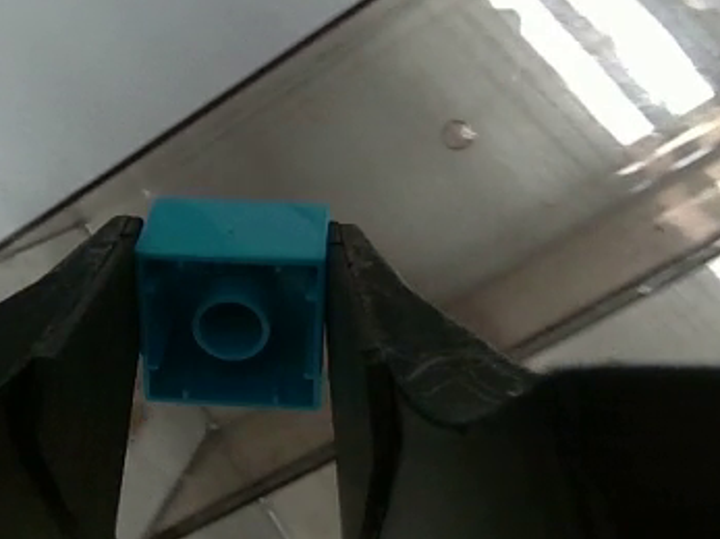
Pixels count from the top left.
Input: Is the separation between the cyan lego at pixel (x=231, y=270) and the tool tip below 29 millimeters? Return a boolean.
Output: true
